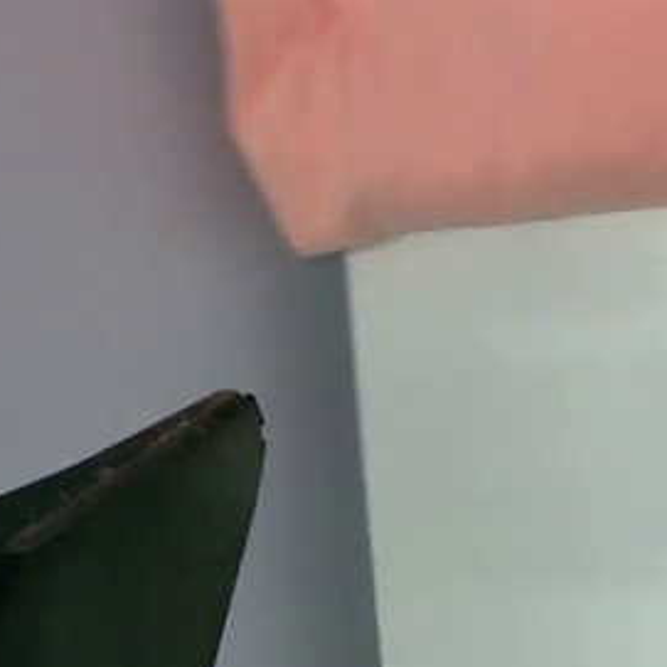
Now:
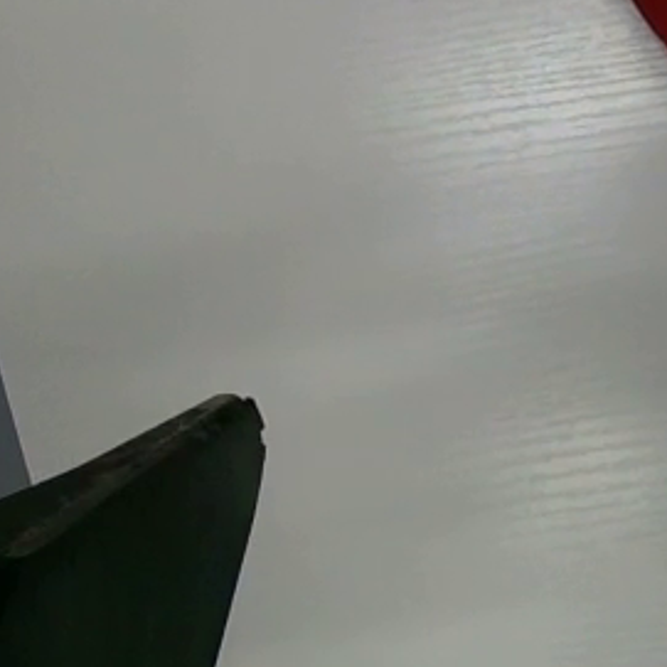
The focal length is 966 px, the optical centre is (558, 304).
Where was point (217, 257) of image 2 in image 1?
[533, 609]
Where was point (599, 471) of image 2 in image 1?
out of view
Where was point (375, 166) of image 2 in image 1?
out of view
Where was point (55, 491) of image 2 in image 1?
on the gripper
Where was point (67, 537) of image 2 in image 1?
on the gripper
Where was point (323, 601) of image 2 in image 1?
out of view
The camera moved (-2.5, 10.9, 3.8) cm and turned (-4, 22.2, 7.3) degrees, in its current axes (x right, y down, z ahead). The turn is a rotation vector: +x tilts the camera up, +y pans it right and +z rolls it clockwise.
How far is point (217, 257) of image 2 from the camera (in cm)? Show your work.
Match in image 1: (533, 609)
Lens distortion: small
Without the rotation = (533, 609) rotated by (4, -22.2, -7.3) degrees = (179, 583)
Shift in y = 583 - 257 = 326 px
Pixels from centre = 583 - 304 = 279 px
Depth = (focal length · move down - pixels from centre · move ahead) / shift = (966 · 10.9 - 279 · 3.8) / 326 = (10529.4 - 1060.2) / 326 = 9469.2 / 326 = 29.0 cm
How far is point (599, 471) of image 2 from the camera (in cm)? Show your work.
Match in image 1: out of view, so can't triangulate
Depth by eye ≈ 28.6 cm
